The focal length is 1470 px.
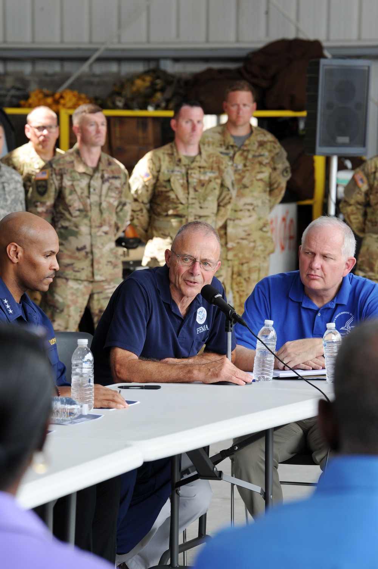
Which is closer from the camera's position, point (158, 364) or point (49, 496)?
point (49, 496)

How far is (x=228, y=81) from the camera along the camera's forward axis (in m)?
16.0

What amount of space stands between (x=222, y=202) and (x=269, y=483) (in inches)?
254

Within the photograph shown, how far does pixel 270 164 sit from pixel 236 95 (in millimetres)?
795

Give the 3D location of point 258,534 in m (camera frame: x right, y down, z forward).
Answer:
(0.07, 0.26, 1.55)

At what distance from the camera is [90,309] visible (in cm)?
1008

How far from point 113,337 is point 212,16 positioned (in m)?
13.6

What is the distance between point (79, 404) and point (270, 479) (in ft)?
2.25

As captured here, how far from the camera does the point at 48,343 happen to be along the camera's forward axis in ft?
16.0

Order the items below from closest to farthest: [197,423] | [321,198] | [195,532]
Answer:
[197,423]
[195,532]
[321,198]

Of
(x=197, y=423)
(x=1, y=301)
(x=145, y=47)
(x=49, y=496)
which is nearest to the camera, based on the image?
(x=49, y=496)

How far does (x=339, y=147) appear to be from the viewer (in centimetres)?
1072

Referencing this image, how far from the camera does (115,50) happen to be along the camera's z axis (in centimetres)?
1853

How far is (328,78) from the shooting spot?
34.8ft

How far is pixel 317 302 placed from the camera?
612cm

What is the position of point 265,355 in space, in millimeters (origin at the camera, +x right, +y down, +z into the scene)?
(289, 268, 5539)

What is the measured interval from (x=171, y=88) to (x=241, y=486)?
11.9 metres

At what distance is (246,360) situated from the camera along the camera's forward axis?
5.84 meters

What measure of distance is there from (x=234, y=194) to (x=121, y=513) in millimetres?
6278

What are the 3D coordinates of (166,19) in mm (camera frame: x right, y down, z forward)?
(-288, -3338, 18484)

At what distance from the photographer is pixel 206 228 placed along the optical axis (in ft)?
18.6

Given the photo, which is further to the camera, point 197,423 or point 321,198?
point 321,198

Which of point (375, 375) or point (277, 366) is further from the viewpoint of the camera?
point (277, 366)
